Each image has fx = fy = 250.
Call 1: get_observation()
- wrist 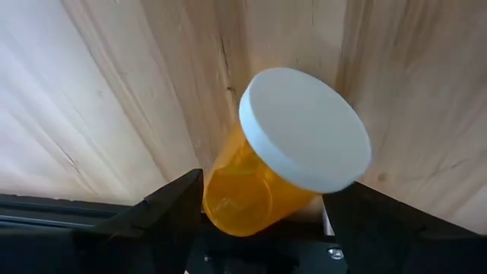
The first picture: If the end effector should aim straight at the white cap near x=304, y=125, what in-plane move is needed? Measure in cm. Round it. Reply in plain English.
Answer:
It needs 1 cm right and 3 cm up.
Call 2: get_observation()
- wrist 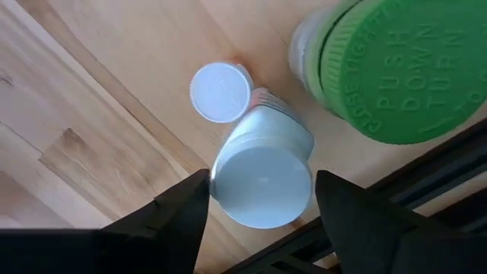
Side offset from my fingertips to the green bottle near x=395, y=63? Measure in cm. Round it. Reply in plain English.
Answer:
Maybe 3 cm right.
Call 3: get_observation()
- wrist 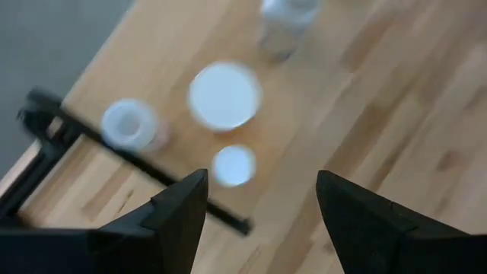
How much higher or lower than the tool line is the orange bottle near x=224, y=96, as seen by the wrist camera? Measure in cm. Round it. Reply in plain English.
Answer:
3 cm up relative to the gripper axis.
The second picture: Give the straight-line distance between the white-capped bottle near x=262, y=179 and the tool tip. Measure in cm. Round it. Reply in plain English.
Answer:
I estimate 1 cm.
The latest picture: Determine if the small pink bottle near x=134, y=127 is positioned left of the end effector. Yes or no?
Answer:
Yes
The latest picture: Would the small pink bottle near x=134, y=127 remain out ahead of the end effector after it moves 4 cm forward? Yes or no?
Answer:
Yes
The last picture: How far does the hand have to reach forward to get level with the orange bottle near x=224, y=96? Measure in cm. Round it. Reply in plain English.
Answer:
Looks like 6 cm.
